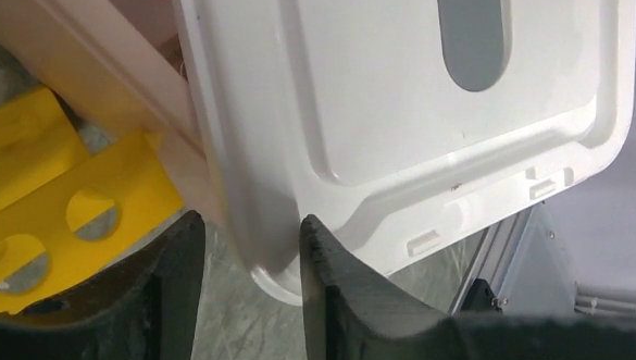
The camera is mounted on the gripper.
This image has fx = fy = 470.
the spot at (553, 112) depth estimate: 21.0 cm
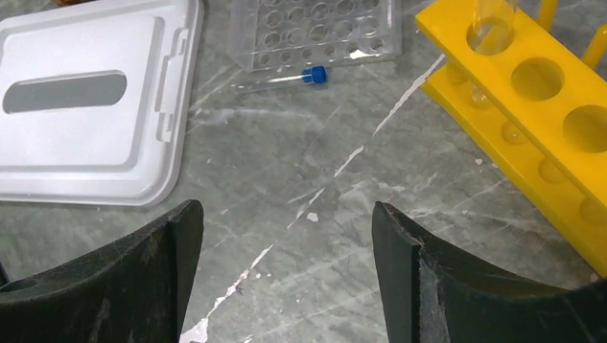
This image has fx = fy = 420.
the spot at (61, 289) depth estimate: 7.1 cm
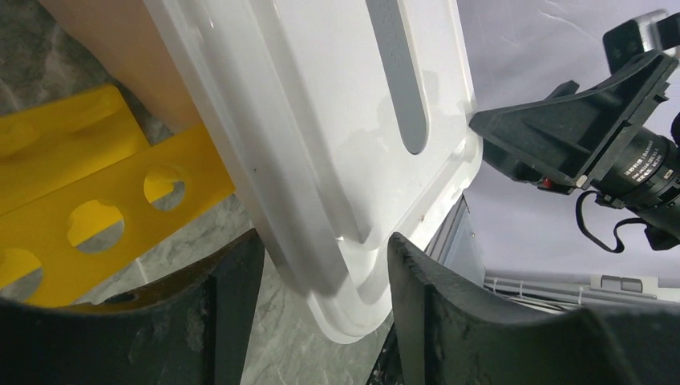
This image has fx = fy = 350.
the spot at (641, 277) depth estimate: 61.6 cm
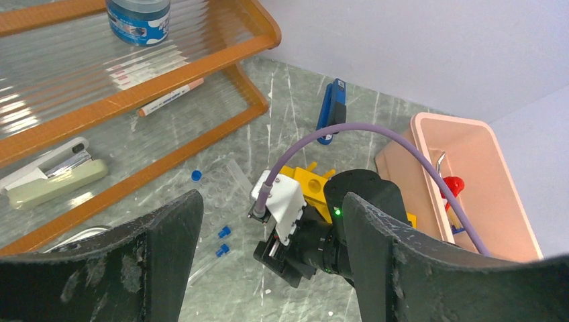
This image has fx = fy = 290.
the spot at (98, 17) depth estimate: 32.5 cm
